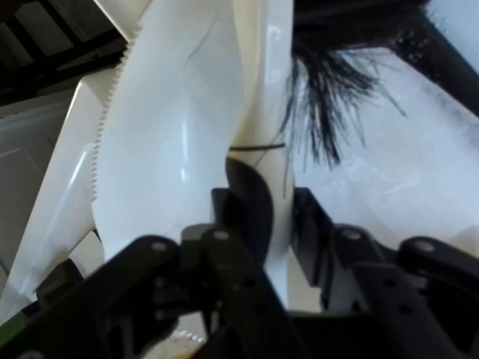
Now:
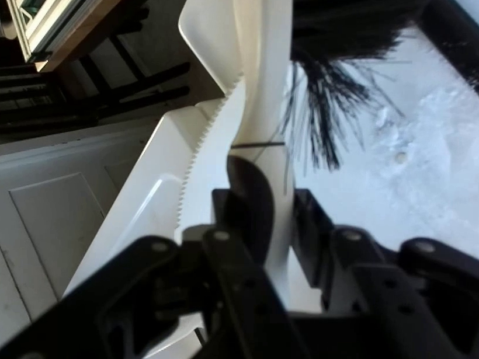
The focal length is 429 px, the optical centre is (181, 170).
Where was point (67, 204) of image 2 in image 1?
[11, 181]
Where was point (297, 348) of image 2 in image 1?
on the gripper
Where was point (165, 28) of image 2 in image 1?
out of view
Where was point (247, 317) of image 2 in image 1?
on the gripper
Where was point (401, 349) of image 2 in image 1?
on the gripper
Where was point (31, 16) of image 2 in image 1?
out of view
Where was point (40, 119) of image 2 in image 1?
out of view
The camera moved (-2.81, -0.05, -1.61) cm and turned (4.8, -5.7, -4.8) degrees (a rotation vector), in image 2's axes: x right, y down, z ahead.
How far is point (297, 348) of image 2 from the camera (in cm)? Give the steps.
Same point in image 1: it moves with the camera, so can't triangulate
Estimated depth ≈ 7.5 cm
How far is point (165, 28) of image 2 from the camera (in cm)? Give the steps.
Same point in image 1: out of view, so can't triangulate
Estimated depth ≈ 166.1 cm
